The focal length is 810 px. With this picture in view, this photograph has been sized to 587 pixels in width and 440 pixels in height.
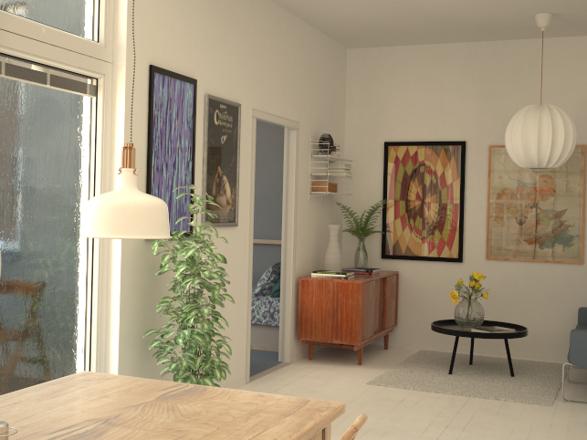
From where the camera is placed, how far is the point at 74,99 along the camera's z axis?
13.6ft

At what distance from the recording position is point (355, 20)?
22.3ft

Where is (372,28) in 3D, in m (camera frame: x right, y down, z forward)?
(0.69, -1.68, 7.11)

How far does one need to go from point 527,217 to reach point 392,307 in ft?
4.84

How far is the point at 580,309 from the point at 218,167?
3547mm

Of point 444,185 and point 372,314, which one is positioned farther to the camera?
point 444,185

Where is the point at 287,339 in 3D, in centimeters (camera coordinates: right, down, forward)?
(-5, 100, 680)

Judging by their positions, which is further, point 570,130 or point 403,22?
point 403,22

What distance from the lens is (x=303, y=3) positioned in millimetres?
6266

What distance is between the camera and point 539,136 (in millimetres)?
6246

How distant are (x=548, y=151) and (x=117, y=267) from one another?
11.6ft

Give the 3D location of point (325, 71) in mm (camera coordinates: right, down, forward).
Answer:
(293, -1363, 7432)

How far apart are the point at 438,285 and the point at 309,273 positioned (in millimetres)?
1333

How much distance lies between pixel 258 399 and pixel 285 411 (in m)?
0.15

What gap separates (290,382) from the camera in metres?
6.10

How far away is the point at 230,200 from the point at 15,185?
2.05 metres

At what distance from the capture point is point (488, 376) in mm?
6474

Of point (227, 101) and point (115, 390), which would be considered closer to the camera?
point (115, 390)

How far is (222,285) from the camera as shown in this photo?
4.60 meters

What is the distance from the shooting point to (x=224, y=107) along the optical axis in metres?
5.47

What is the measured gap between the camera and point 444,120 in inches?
303

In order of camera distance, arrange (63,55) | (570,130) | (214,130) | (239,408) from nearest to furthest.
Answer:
(239,408) → (63,55) → (214,130) → (570,130)

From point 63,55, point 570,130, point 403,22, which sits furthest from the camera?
point 403,22
